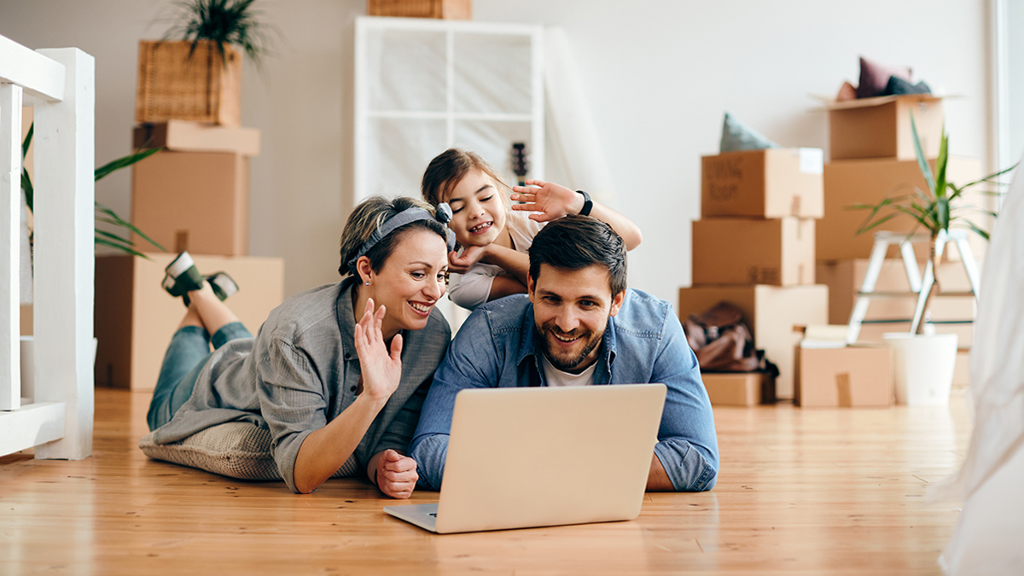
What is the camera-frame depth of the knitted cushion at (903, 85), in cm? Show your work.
Edges: (881, 93), (932, 91)
True span across the view ≈ 23.5 cm
Span in pixels = √((932 − 881)² + (93 − 91)²) = 51 px
Focal length ≈ 830 px
Distance = focal length × true span / span in pixels = 830 × 23.5 / 51 = 382.5 cm
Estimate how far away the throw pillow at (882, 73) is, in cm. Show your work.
Edges: (859, 77), (911, 77)
True span across the view ≈ 24.9 cm
Span in pixels = 911 − 859 = 52 px
Distance = focal length × true span / span in pixels = 830 × 24.9 / 52 = 397.4 cm
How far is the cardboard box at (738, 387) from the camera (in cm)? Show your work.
Edges: (706, 389), (775, 388)
True span across the view ≈ 28.2 cm
Span in pixels = √((775 − 706)² + (389 − 388)²) = 69 px
Distance = focal length × true span / span in pixels = 830 × 28.2 / 69 = 339.2 cm
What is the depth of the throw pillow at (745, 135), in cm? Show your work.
Edges: (724, 112), (780, 147)
True span across the view ≈ 29.0 cm
Span in pixels = √((780 − 724)² + (147 − 112)²) = 66 px
Distance = focal length × true span / span in pixels = 830 × 29.0 / 66 = 364.7 cm
